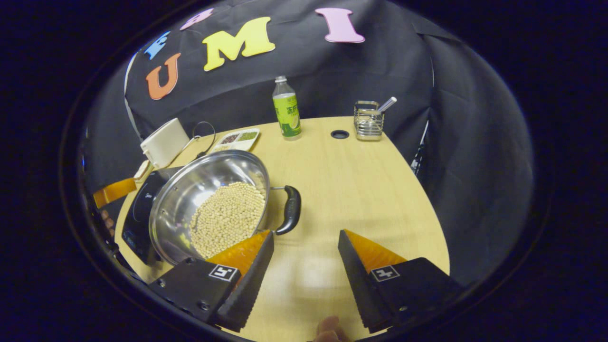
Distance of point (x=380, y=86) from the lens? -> It's about 50.7cm away.
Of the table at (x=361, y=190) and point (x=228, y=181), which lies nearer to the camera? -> The table at (x=361, y=190).
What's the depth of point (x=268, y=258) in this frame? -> Roughly 11.6cm from the viewpoint.
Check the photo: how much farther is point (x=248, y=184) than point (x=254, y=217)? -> Close to 6.4cm.
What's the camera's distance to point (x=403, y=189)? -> It's about 25.9cm away.
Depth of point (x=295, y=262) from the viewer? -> 19.0cm, roughly.
